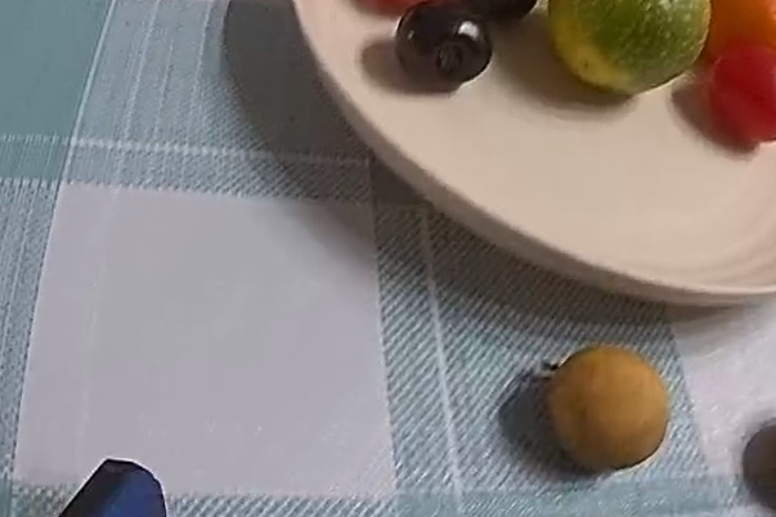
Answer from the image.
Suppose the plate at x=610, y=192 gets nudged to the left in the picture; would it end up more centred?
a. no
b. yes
b
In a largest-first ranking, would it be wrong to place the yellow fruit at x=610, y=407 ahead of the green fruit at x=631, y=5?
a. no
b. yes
b
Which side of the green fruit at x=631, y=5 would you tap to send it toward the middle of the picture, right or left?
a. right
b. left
a
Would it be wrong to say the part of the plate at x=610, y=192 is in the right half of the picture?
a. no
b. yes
a
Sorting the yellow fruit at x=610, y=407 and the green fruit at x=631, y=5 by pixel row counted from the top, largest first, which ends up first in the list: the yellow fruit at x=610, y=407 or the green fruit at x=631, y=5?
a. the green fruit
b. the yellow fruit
b
